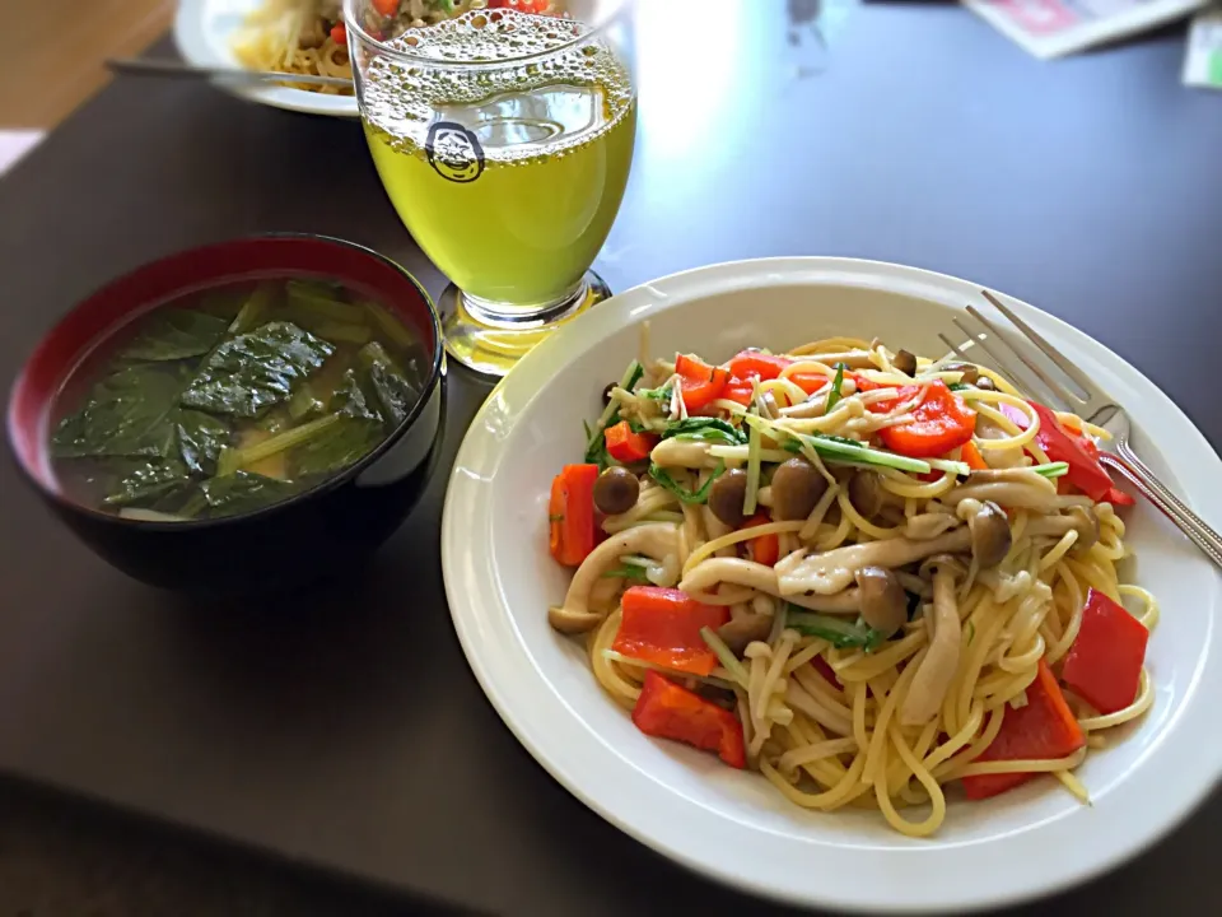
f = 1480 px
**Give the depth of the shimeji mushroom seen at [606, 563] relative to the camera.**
38.9 cm

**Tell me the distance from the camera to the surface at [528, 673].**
35.0 cm

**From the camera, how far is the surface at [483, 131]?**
40.8 cm

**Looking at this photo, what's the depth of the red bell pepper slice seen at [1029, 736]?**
36.0 cm

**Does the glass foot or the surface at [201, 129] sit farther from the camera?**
the surface at [201, 129]

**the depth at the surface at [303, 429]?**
37.7 cm

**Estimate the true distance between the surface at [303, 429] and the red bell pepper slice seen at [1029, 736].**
19.6 cm

